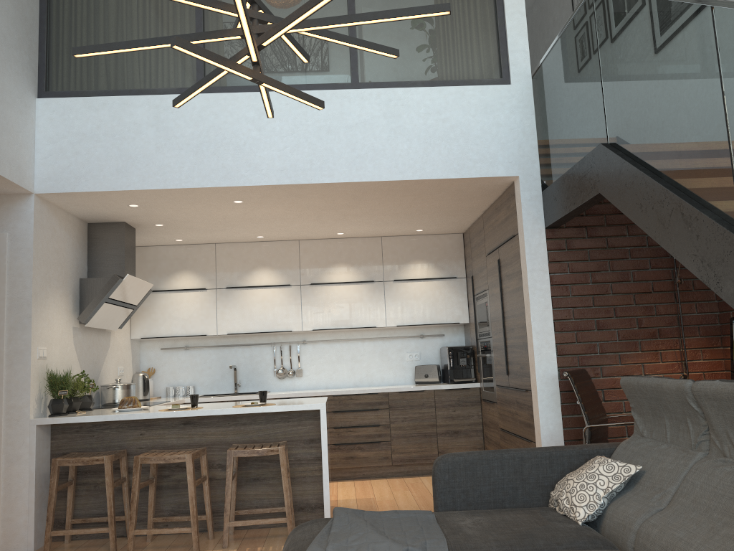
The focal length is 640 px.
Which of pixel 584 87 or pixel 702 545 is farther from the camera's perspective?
pixel 584 87

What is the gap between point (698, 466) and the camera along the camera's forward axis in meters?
2.42

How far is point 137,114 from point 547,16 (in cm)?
539

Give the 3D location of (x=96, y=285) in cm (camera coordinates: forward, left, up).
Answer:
(518, 221, -8)

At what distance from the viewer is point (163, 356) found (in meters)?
6.70

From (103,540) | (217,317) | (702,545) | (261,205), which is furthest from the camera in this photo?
(217,317)

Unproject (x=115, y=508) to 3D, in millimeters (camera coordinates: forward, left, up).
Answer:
(4088, 1620, -1496)

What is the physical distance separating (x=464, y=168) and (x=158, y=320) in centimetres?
357

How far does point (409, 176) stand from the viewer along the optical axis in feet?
15.1

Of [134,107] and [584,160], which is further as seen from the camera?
[134,107]

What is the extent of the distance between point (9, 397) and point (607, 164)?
4.06 m

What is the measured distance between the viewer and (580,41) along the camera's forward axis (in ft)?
12.8

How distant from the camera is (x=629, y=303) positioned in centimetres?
454

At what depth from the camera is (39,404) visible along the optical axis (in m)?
4.40

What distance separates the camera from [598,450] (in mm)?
3102

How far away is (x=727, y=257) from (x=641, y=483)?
1.00 m

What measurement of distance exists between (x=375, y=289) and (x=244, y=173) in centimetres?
241

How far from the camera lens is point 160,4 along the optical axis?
4.74 metres

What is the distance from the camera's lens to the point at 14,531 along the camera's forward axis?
164 inches

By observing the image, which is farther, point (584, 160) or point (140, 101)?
point (140, 101)

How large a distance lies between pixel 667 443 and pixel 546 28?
6354 millimetres

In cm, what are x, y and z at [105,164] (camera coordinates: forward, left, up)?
(451, 186, 79)

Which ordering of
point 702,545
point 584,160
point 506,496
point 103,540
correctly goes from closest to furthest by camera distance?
1. point 702,545
2. point 506,496
3. point 584,160
4. point 103,540
